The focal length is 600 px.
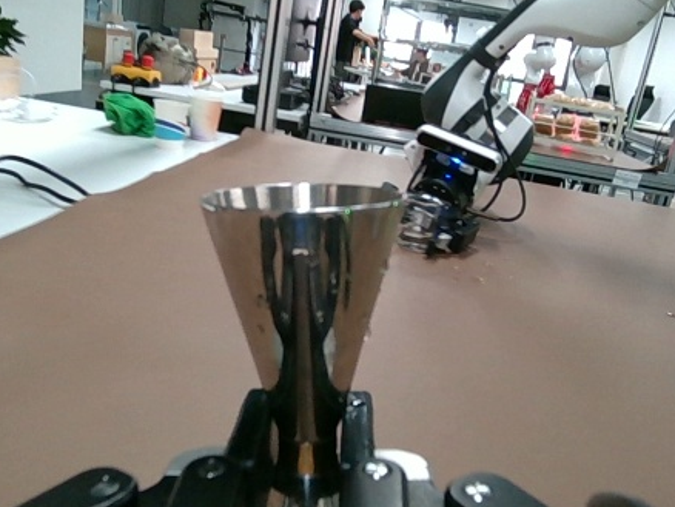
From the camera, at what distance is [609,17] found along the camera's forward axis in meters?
0.702

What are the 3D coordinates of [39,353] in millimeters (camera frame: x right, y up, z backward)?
(-194, -65, -393)

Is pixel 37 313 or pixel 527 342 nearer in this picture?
pixel 37 313

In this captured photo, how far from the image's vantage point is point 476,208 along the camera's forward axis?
3.209 feet

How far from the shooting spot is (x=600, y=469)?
14.53 inches

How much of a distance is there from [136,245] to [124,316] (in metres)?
0.157

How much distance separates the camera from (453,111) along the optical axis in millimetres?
802

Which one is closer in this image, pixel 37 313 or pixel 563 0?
pixel 37 313

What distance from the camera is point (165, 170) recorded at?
0.907m

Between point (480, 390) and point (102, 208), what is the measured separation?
18.64 inches

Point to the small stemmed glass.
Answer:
(301, 285)

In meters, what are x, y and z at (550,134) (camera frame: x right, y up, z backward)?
(0.779, 0.433, -2.143)

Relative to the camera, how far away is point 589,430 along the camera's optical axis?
409 mm

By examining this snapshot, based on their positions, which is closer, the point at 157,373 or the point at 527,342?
the point at 157,373

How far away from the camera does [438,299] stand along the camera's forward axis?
0.589 metres

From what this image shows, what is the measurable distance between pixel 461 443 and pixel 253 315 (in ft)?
0.926

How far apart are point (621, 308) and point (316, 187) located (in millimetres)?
584

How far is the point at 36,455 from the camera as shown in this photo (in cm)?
30.7
